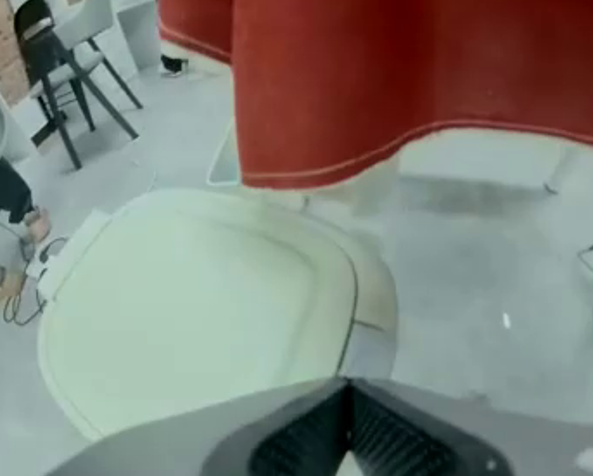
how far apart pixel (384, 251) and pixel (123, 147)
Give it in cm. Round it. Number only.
131
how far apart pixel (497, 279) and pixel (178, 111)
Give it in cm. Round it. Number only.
161
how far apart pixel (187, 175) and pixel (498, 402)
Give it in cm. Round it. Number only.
115
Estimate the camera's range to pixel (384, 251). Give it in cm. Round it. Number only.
63
